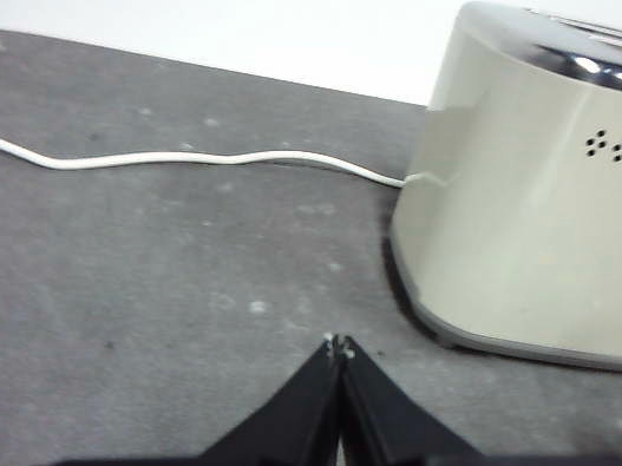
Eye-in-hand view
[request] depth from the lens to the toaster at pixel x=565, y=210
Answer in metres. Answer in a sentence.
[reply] Seen from the camera, the toaster at pixel x=565, y=210 lies at a depth of 0.253 m.
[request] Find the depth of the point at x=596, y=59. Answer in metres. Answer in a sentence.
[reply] The camera is separated from the point at x=596, y=59 by 0.223 m.
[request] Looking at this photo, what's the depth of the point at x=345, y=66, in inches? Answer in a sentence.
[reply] The range from the camera to the point at x=345, y=66 is 29.8 in.
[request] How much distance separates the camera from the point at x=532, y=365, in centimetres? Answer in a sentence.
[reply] Relative to the camera, the point at x=532, y=365 sits at a depth of 32.5 cm.
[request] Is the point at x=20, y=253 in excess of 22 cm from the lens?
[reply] Yes.
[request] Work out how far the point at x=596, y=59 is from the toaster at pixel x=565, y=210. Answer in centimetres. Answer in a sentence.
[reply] From the point at x=596, y=59 to the toaster at pixel x=565, y=210 it is 6.9 cm.
